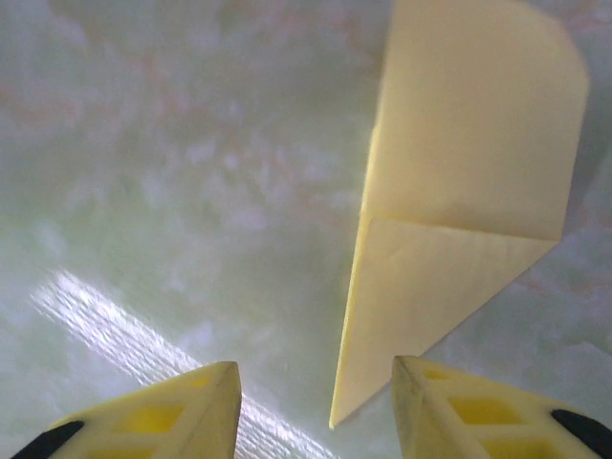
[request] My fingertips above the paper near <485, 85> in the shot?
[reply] No.
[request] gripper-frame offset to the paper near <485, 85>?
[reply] It's 8.3 centimetres right, 6.1 centimetres up and 12.1 centimetres forward in the gripper's frame.
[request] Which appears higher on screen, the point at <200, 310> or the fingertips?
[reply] The point at <200, 310> is higher in the picture.
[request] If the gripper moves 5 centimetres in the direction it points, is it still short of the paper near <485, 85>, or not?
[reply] Yes.
